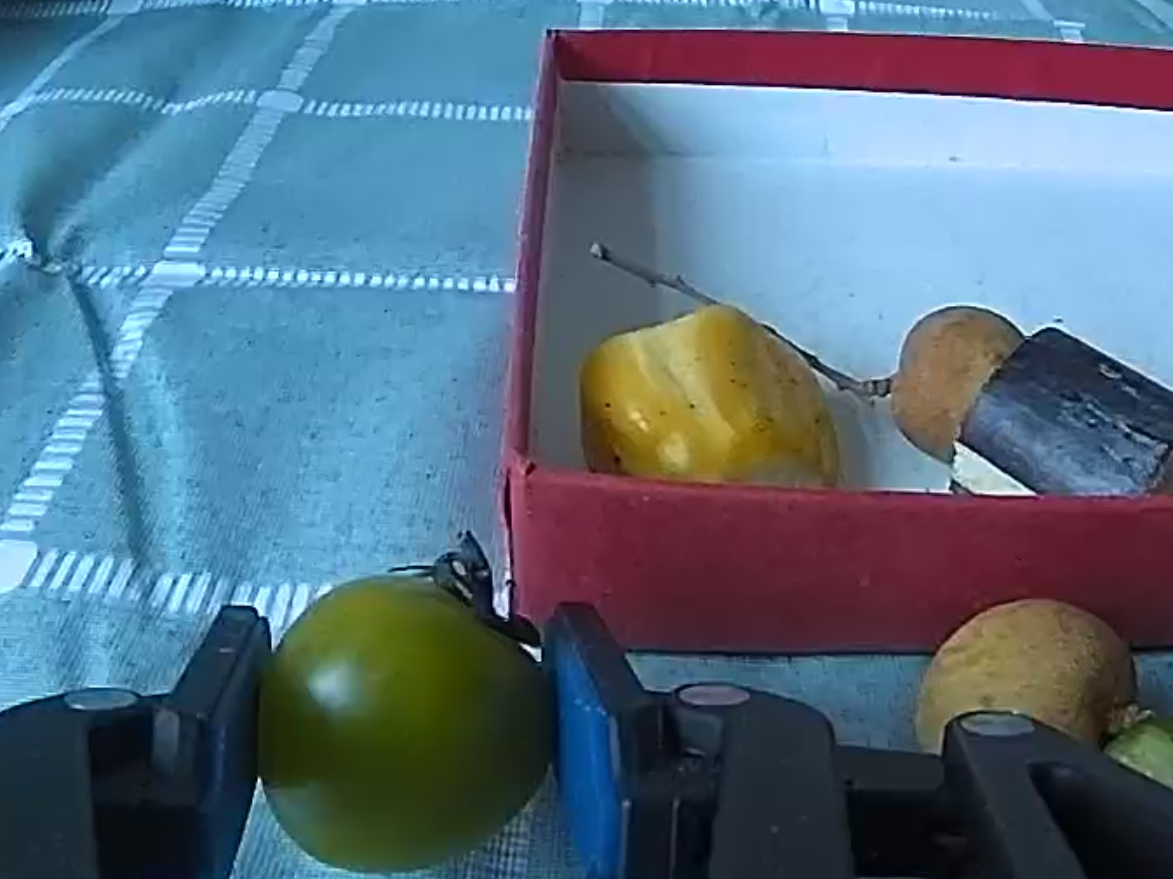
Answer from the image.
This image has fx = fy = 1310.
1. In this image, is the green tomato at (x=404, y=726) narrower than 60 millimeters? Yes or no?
Yes
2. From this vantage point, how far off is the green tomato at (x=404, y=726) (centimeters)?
Roughly 12.8 centimeters
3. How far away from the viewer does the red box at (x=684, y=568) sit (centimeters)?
Roughly 17.8 centimeters
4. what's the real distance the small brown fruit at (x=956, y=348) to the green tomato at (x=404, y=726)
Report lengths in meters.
Roughly 0.131 meters
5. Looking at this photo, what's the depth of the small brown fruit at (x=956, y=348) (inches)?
Roughly 8.3 inches
